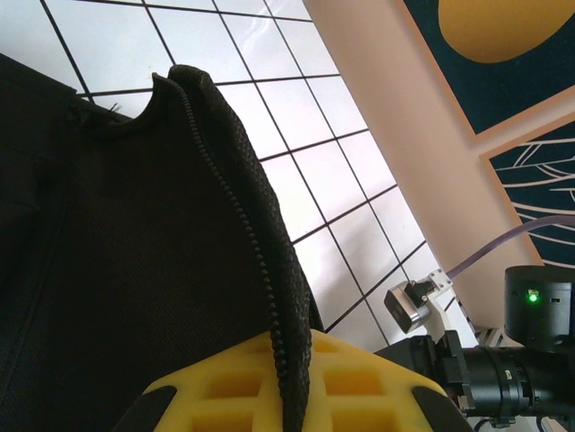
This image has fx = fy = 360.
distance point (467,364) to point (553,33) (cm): 44
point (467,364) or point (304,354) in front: point (304,354)
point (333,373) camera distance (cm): 7
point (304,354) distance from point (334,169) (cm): 44
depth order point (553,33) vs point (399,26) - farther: point (399,26)
